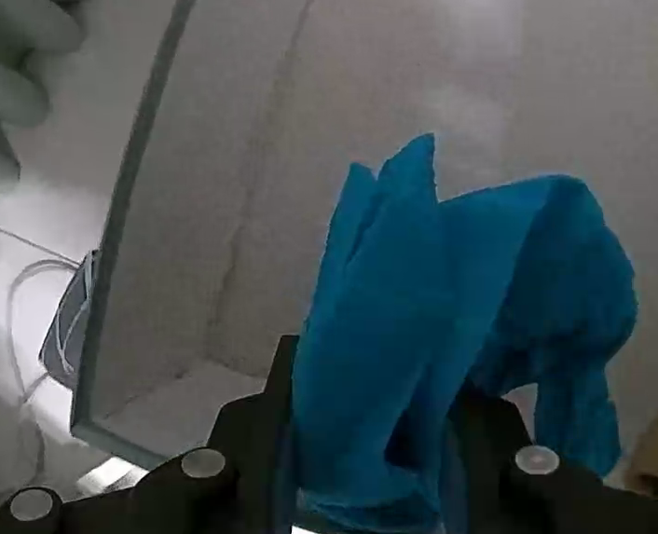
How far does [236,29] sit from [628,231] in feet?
0.515

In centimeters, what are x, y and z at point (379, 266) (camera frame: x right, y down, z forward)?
(0.8, 0.0, 9.1)

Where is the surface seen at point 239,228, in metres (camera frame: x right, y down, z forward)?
(-0.032, -0.014, 0.207)

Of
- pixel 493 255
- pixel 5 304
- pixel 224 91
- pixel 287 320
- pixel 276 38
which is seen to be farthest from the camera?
pixel 5 304

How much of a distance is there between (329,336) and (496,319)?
3.1 centimetres

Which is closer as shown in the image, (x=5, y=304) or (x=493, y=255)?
(x=493, y=255)

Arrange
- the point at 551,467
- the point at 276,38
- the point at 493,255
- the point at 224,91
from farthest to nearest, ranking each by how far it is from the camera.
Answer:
the point at 276,38 → the point at 224,91 → the point at 493,255 → the point at 551,467

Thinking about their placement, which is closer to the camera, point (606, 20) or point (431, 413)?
point (431, 413)

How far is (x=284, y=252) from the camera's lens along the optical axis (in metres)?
0.207

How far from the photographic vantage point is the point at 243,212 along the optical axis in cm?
20.6

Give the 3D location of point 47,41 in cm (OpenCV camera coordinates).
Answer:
(-42.6, -32.4, 73.3)

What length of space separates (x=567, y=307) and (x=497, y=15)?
145mm

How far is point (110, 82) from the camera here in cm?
77.4

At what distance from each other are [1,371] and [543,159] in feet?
2.836

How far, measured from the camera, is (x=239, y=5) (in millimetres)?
147

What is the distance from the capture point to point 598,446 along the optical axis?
0.098 meters

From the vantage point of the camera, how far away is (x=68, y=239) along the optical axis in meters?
0.778

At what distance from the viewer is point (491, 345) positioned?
3.88 inches

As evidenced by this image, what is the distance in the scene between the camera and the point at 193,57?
0.132 meters

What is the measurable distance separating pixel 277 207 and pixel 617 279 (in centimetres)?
13.2

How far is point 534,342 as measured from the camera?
0.101 metres

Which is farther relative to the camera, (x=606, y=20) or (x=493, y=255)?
(x=606, y=20)

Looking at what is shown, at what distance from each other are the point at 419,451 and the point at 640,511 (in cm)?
3.9
